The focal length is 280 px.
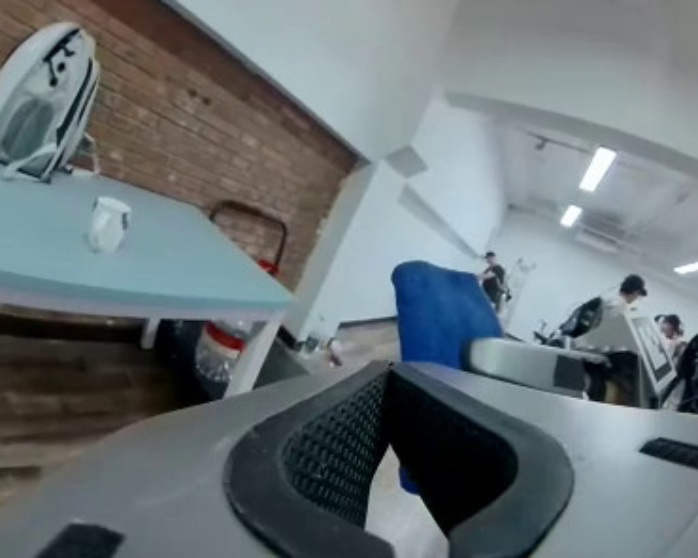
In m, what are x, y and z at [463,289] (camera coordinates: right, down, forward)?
(0.077, 0.009, 0.187)

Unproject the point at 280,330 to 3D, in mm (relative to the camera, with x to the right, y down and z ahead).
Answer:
(-510, 391, 2141)

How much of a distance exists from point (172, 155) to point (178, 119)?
152 millimetres

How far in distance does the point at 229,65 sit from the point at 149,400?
1.449 metres

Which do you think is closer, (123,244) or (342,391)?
(342,391)

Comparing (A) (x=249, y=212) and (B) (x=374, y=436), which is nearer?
(B) (x=374, y=436)

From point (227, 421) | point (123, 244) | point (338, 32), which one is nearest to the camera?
point (227, 421)

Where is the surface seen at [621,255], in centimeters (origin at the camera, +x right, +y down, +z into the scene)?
(572.3, -24.3, 450.1)

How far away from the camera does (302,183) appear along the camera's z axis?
5.410 ft

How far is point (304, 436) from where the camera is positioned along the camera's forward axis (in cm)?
7.6

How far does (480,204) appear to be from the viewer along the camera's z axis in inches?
157.74

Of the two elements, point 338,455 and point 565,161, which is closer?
point 338,455

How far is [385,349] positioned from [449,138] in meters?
2.212

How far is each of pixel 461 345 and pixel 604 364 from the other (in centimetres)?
10.3

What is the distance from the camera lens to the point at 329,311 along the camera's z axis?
2.173 m

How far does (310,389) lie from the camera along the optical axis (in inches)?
3.73

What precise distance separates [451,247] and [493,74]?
10.238 ft

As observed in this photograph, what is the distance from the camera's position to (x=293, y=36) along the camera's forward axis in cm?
96.7

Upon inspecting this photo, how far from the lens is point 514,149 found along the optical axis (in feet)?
11.423

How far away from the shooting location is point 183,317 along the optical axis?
558 millimetres

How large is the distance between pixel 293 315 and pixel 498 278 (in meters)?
4.033

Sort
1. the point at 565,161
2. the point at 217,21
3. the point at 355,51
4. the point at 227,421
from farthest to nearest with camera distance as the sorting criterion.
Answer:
the point at 565,161 > the point at 355,51 > the point at 217,21 > the point at 227,421

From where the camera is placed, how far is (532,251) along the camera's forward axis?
5.567m
